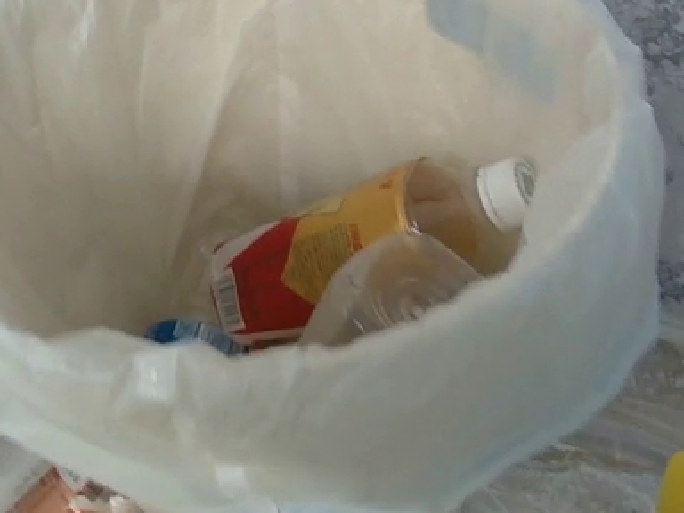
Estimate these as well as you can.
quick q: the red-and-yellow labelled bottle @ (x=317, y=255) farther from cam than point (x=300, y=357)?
yes

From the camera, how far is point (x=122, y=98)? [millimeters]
358 millimeters

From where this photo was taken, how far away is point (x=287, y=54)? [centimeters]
37.9 centimeters

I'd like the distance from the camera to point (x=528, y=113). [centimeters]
30.9 centimeters

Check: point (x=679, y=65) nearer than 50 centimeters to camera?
yes

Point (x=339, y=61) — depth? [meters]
0.377 meters

